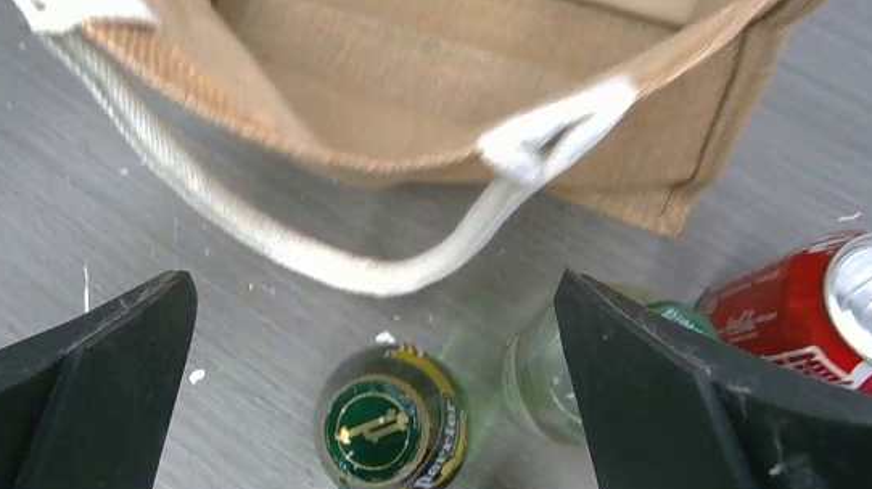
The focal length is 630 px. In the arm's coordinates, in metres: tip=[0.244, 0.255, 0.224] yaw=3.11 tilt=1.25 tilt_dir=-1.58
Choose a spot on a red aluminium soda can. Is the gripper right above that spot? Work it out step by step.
Red aluminium soda can: pixel (821, 312)
Spot straight below the gripper: (402, 384)
Offset right in the image ≈ 0.159 m
Offset up in the image ≈ 0.013 m
Image right, in the arm's axes = (cos(yaw), sin(yaw)) = (cos(3.11), sin(3.11)) = (-1.000, 0.032)
Image up, in the arm's axes = (-sin(yaw), cos(yaw)) = (-0.032, -1.000)
Move = offset right · image right + offset up · image up = 0.159 · (-1.000, 0.032) + 0.013 · (-0.032, -1.000) = (-0.159, -0.008) m
Target = tip + move = (0.244, 0.255) + (-0.159, -0.008) = (0.085, 0.247) m
Distance to move = √((-0.159)² + (-0.008)²) = 0.159 m
Lined up (within 0.02 m)? 0.159 ≥ 0.02, so no
